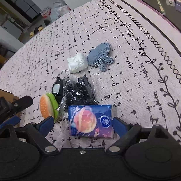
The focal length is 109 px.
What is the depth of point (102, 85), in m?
0.199
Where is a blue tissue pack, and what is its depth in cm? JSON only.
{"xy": [89, 122], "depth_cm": 15.5}
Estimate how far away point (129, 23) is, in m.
0.217
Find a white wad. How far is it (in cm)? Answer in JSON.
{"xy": [77, 63], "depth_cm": 21.7}
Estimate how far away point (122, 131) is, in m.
0.100
